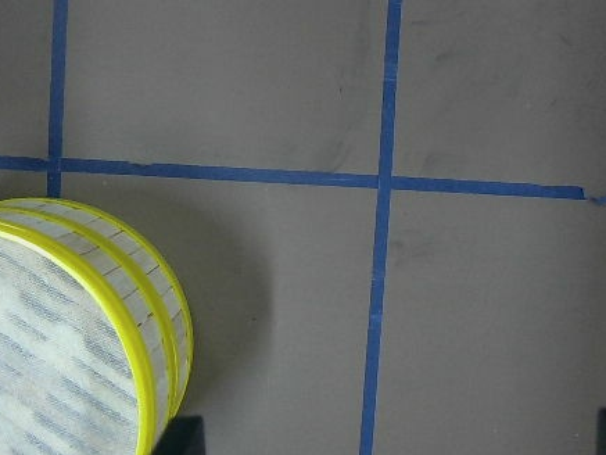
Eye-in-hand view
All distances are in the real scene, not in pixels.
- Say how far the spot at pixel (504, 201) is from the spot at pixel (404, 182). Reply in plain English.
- roughly 77 mm
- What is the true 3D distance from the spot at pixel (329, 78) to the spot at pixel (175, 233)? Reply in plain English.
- 163 mm
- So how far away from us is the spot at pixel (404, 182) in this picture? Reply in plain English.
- 476 mm, roughly.
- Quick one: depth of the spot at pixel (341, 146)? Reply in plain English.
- Roughly 474 mm.
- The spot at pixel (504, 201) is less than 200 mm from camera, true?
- no
